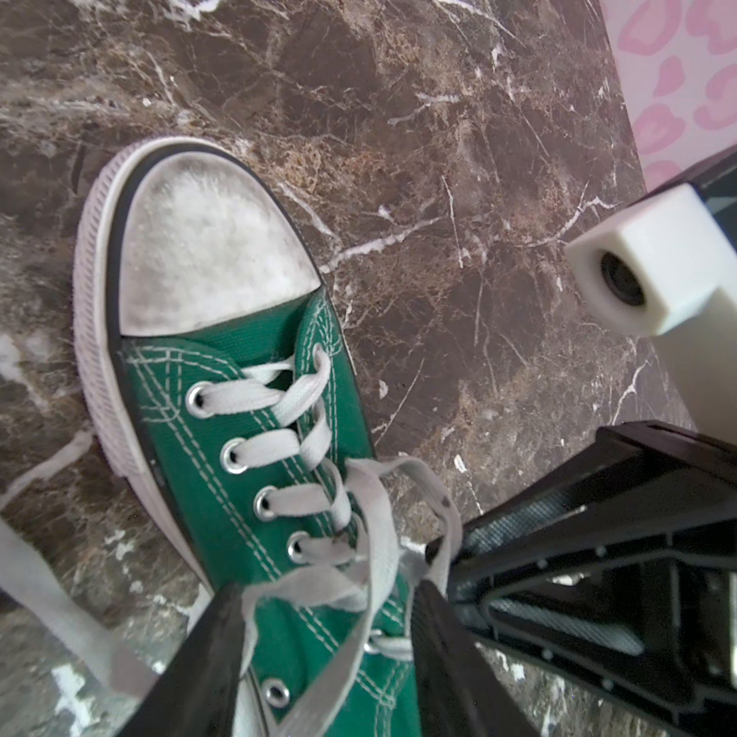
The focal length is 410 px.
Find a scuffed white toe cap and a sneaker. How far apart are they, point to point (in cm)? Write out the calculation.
Scuffed white toe cap: at (215, 262), depth ≈ 11.9 cm
Sneaker: at (215, 370), depth ≈ 11.5 cm
Gap across the image ≈ 2.9 cm
Depth gap = 11.9 − 11.5 = 0.4 cm
Straight-line distance = √(gap across the image² + depth gap²) = √(2.9² + 0.4²) = 2.9 cm
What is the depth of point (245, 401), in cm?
11.7
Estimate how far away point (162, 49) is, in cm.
16.3
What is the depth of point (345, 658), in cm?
11.5
